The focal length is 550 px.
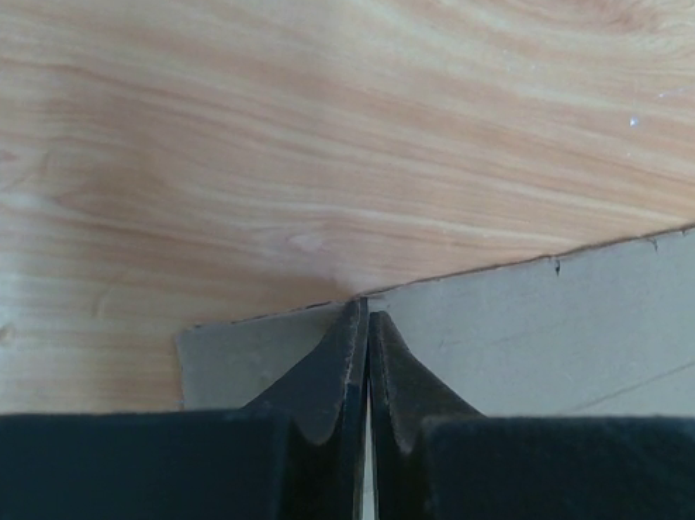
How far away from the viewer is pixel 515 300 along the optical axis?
18.5 centimetres

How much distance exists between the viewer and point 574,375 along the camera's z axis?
8.13 inches

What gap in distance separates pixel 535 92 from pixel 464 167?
0.122ft

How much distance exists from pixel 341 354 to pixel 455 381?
0.085m

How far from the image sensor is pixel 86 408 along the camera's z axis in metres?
0.129

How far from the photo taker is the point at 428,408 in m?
0.081

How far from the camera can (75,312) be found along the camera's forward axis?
0.411ft

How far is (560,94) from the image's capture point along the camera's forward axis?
17.9cm

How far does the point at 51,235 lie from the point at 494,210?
0.123 m

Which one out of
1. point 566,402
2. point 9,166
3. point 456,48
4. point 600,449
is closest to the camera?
point 600,449

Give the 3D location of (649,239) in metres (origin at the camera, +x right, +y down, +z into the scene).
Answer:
(0.118, -0.008, 0.209)

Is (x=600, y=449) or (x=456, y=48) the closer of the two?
(x=600, y=449)

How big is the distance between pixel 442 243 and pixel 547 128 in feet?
0.182

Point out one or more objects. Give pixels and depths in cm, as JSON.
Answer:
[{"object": "paper box", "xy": [587, 329], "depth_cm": 20.5}]

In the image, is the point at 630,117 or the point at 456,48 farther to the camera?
the point at 630,117

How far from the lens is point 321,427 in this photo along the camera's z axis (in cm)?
7.1

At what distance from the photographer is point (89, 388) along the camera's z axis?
12.9 centimetres

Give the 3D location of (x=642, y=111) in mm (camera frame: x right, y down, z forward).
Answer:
(110, -55, 197)
